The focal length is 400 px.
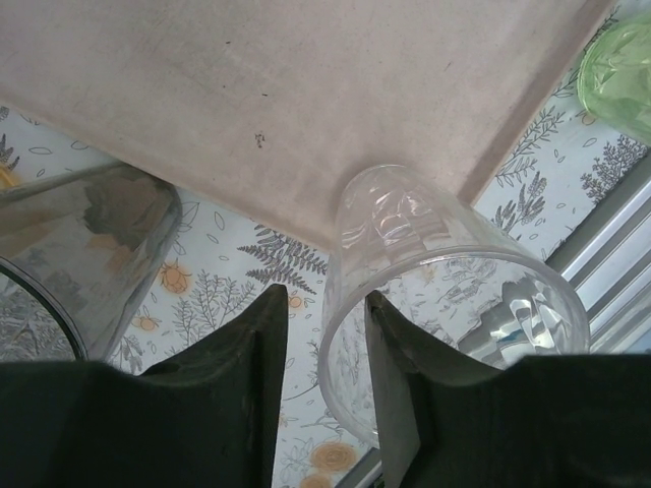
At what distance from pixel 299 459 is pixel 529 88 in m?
0.33

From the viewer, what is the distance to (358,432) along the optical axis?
5.29 inches

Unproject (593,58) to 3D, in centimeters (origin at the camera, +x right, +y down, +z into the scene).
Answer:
(14.5, -10.0, 21.1)

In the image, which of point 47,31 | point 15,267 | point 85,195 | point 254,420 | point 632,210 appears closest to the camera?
point 254,420

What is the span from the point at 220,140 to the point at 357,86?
0.274 feet

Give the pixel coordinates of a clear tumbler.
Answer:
(448, 305)

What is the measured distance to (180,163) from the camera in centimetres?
23.5

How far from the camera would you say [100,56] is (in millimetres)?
210

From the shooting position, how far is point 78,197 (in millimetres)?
162

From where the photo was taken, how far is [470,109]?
0.22m

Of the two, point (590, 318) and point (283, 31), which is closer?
point (283, 31)

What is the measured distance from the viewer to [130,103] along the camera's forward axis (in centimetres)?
22.0

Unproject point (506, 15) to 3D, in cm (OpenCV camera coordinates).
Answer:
(9.5, -11.9, 20.4)

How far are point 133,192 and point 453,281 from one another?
0.21m

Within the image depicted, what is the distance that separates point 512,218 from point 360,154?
0.11m

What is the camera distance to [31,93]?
0.22m

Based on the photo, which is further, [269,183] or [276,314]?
[269,183]

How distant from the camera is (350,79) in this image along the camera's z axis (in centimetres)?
21.6

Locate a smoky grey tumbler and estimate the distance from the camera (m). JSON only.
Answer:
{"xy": [81, 253], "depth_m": 0.139}
